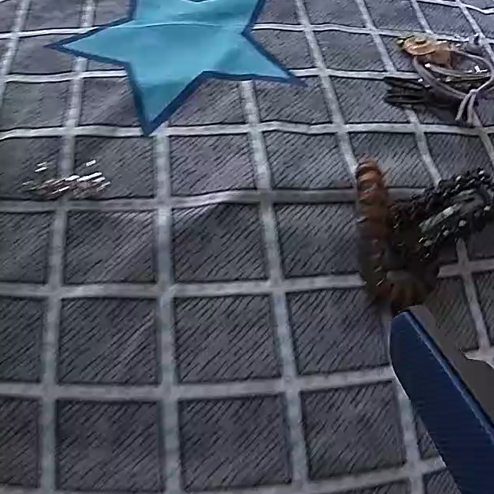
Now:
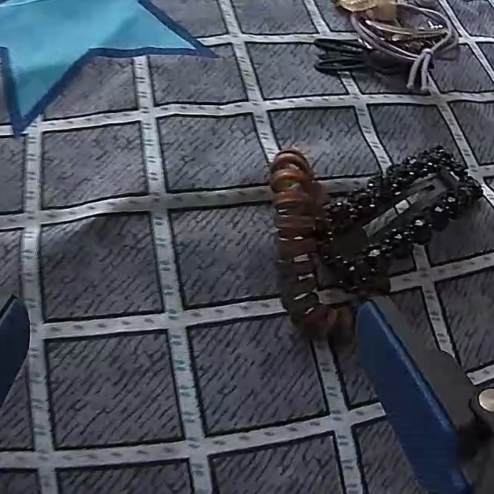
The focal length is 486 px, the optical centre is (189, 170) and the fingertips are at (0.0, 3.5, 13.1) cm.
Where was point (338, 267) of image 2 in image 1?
[401, 252]
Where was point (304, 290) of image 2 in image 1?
[376, 265]
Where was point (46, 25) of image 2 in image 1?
[163, 47]
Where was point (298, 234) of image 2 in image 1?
[376, 223]
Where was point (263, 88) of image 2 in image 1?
[344, 113]
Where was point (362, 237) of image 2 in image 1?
[418, 232]
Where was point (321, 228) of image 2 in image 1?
[389, 223]
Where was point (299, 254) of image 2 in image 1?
[375, 239]
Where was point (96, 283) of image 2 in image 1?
[216, 254]
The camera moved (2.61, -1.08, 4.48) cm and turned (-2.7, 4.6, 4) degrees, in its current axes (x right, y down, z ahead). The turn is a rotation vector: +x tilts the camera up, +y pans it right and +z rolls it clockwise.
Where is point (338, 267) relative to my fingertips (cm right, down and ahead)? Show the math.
In image 1: (401, 252)
Lens distortion: large, but it mostly cancels out here
Corrected for the turn = (401, 252) rotated by (2.7, -4.6, -4) degrees = (359, 213)
Parallax in y = 213 - 267 = -54 px
Pixels from centre = 213 - 170 = 43 px
Depth = (focal length × move down - pixels from centre × move ahead) / parallax = (486 × (-1.08) - 43 × 4.48) / (-54) = (-524.88 - 192.64) / (-54) = -717.52 / (-54) = 13.3 cm
Right of the camera ≈ 4.3 cm
Down from the camera ≈ 2.8 cm
Offset = (right, down, depth) - fingertips = (4.3, 2.8, 13.3) - (0.0, 3.5, 13.1) = (4.3, -0.7, 0.2) cm
Between the fingers? maybe
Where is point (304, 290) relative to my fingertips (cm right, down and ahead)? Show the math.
In image 1: (376, 265)
Lens distortion: large, but it mostly cancels out here
Corrected for the turn = (376, 265) rotated by (2.7, -4.6, -4) degrees = (336, 228)
Parallax in y = 228 - 290 = -62 px
Pixels from centre = 228 - 170 = 58 px
Depth = (focal length × move down - pixels from centre × move ahead) / parallax = (486 × (-1.08) - 58 × 4.48) / (-62) = (-524.88 - 259.84) / (-62) = -784.72 / (-62) = 12.7 cm
Right of the camera ≈ 3.1 cm
Down from the camera ≈ 3.3 cm
Offset = (right, down, depth) - fingertips = (3.1, 3.3, 12.7) - (0.0, 3.5, 13.1) = (3.1, -0.2, -0.4) cm
Between the fingers? maybe
